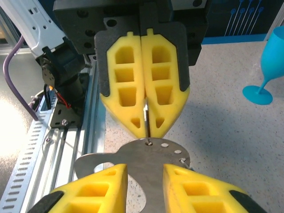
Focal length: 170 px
> In the actual world, pixel x=167, y=9 is how far from pixel x=4, y=150? No need to be exact.
42 cm
> distance from camera to pixel x=206, y=139? No need to be exact.
37 cm
> Distance from camera to pixel x=19, y=58 minus distance to pixel x=74, y=26: what is it? No need to be exact.
49 cm
> Of pixel x=4, y=150 and pixel x=183, y=192, which one is farther from the camera?
pixel x=4, y=150
> How far is pixel x=62, y=119 from me, looking through this camera? No need to be exact.
40 cm
